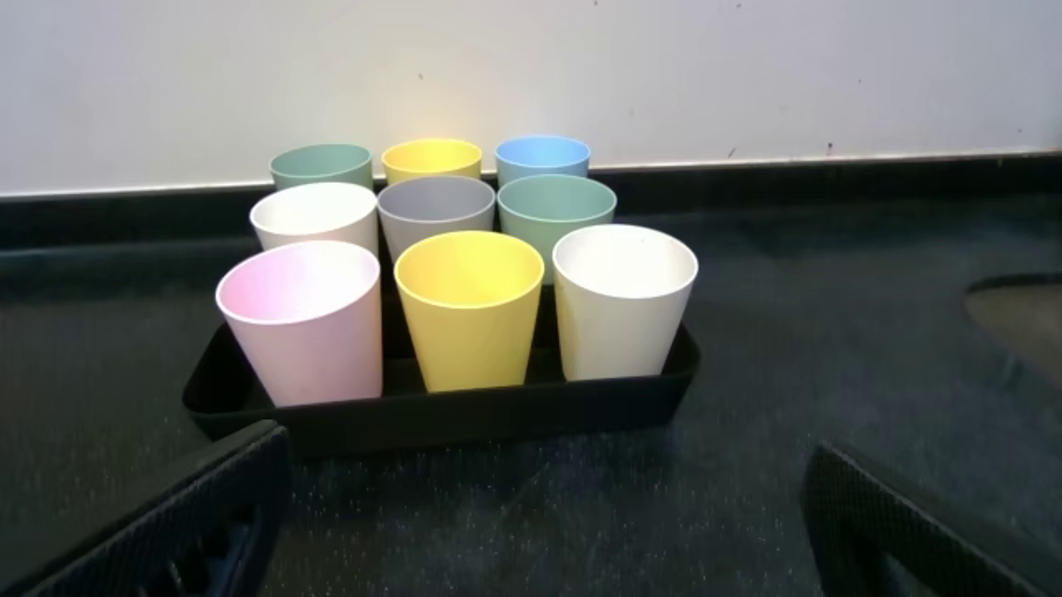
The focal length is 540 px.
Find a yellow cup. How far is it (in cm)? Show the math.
Location: (470, 272)
Edges: (466, 230), (479, 387)
Apparent size = √((479 − 466)² + (387 − 230)²) = 158 px
Real size ≈ 8.8 cm
Distance from the camera = focal length × real size / apparent size = 540 × 8.8 / 158 = 30.1 cm
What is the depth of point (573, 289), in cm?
26.2
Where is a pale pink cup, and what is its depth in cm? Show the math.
Location: (296, 297)
Edges: (296, 245), (301, 404)
Apparent size = √((301 − 296)² + (404 − 245)²) = 159 px
Real size ≈ 8.5 cm
Distance from the camera = focal length × real size / apparent size = 540 × 8.5 / 159 = 28.9 cm
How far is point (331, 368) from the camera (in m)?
0.26
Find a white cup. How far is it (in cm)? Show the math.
Location: (624, 267)
Edges: (623, 227), (632, 376)
Apparent size = √((632 − 623)² + (376 − 227)²) = 149 px
Real size ≈ 8.2 cm
Distance from the camera = focal length × real size / apparent size = 540 × 8.2 / 149 = 29.7 cm
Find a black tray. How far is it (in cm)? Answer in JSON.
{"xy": [548, 407], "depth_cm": 27.5}
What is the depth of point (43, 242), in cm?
45.4
